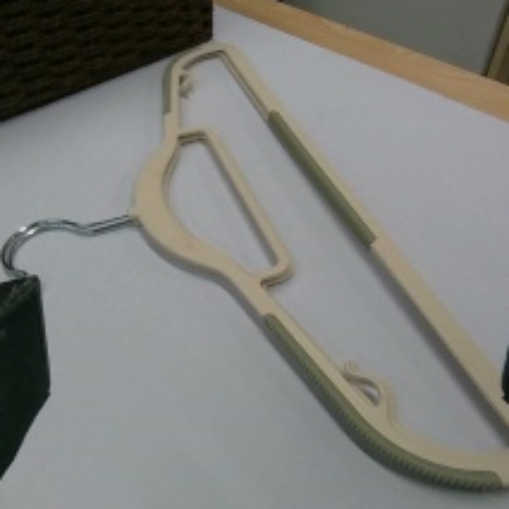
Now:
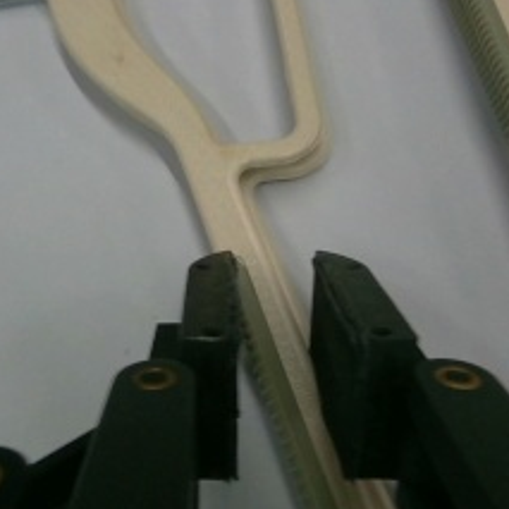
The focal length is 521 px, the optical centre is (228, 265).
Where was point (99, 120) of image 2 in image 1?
[179, 273]
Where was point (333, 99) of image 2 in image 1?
[289, 247]
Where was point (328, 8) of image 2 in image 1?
[276, 209]
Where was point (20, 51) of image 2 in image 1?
[127, 248]
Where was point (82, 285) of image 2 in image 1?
[194, 343]
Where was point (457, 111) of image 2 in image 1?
[347, 244]
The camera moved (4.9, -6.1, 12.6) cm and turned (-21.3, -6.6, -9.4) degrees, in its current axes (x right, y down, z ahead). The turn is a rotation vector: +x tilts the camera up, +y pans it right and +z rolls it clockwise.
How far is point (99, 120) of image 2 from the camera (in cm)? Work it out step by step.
In image 1: (179, 273)
Lens distortion: small
Corrected for the turn = (179, 273) rotated by (21.3, 6.6, 9.4) degrees = (254, 68)
Disparity in x = 254 - 99 = 155 px
Pixels from centre = 254 - 228 = 26 px
Depth = (focal length * move right - pixels from centre * move ahead) / disparity = (521 * 4.9 - 26 * 12.6) / 155 = (2552.9 - 327.6) / 155 = 2225.3 / 155 = 14.4 cm
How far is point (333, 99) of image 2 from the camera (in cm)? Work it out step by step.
In image 1: (289, 247)
Lens distortion: small
Corrected for the turn = (289, 247) rotated by (21.3, 6.6, 9.4) degrees = (379, 56)
Disparity in x = 379 - 333 = 46 px
Pixels from centre = 379 - 228 = 151 px
Depth = (focal length * move right - pixels from centre * move ahead) / disparity = (521 * 4.9 - 151 * 12.6) / 46 = (2552.9 - 1902.6) / 46 = 650.3 / 46 = 14.1 cm
